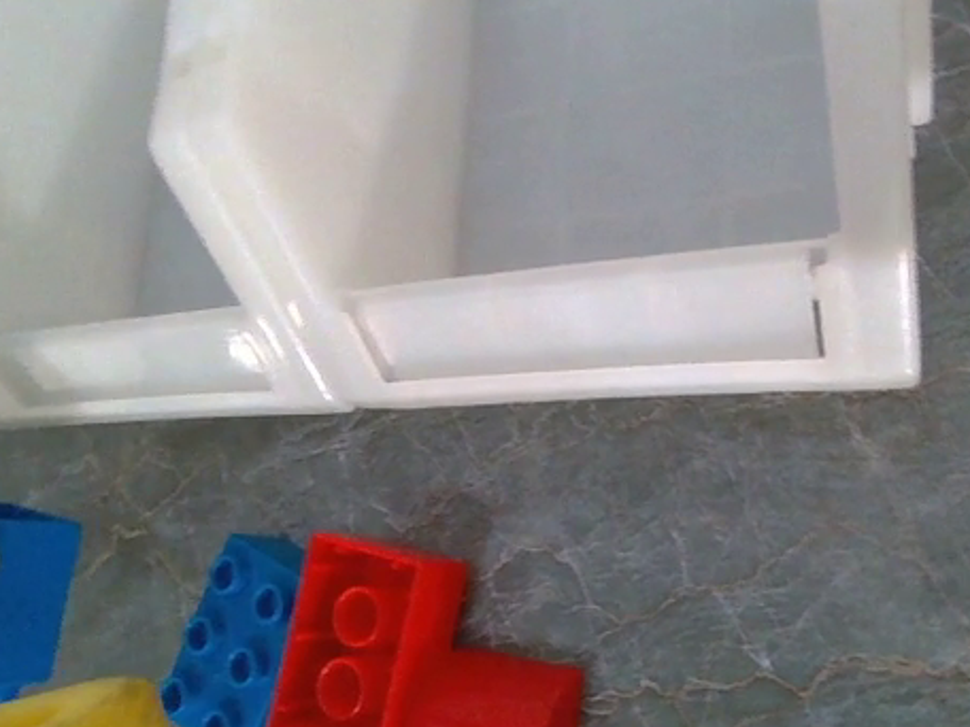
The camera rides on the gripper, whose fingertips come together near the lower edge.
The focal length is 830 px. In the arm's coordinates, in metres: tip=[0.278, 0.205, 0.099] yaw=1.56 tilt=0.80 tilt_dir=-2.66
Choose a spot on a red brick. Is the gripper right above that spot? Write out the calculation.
Red brick: pixel (371, 649)
Spot straight below the gripper: (766, 667)
Offset right in the image ≈ -0.083 m
Offset up in the image ≈ 0.003 m
Image right, in the arm's axes = (cos(yaw), sin(yaw)) = (cos(1.56), sin(1.56)) = (0.011, 1.000)
Image up, in the arm's axes = (-sin(yaw), cos(yaw)) = (-1.000, 0.011)
Move = offset right · image right + offset up · image up = -0.083 · (0.011, 1.000) + 0.003 · (-1.000, 0.011) = (-0.004, -0.083) m
Target = tip + move = (0.278, 0.205) + (-0.004, -0.083) = (0.274, 0.122) m
Length of the move = √((-0.004)² + (-0.083)²) = 0.083 m
Lined up (within 0.02 m)? 0.083 ≥ 0.02, so no
